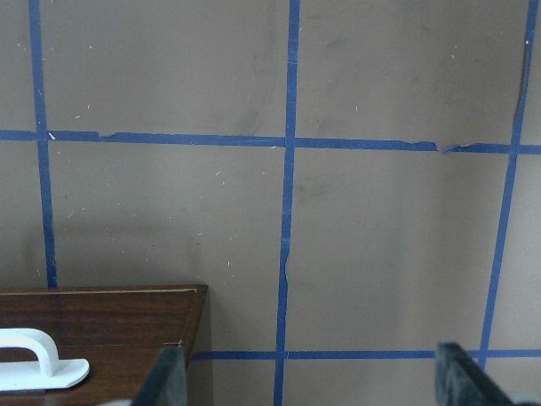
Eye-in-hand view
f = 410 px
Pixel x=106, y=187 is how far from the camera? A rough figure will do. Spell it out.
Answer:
Forty-two centimetres
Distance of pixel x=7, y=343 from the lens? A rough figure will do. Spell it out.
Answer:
Twenty-nine centimetres
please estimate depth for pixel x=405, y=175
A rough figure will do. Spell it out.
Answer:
Forty-three centimetres
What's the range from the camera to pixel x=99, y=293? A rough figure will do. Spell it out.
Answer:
Forty-two centimetres
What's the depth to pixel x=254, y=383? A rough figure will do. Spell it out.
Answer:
Forty-seven centimetres
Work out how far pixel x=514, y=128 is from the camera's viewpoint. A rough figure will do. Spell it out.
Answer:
Forty-three centimetres
